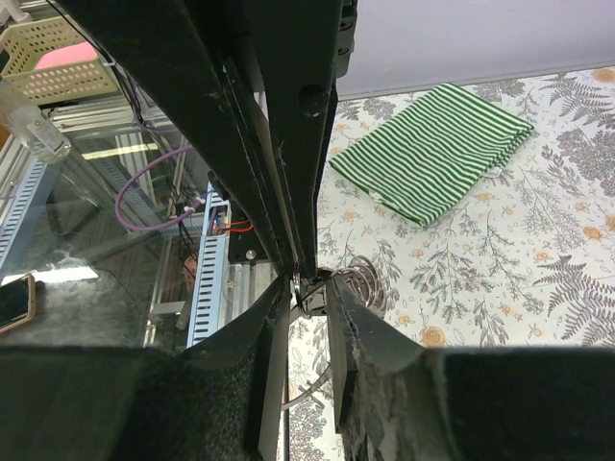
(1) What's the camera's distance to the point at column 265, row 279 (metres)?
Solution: 0.532m.
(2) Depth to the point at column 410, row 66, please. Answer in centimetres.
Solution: 73.1cm.
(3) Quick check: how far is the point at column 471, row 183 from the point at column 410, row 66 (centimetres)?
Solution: 31.0cm.
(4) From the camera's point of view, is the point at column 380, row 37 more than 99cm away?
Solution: No.
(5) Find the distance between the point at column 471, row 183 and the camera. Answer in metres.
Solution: 0.557m.
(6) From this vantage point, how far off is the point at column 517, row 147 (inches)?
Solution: 23.4in.
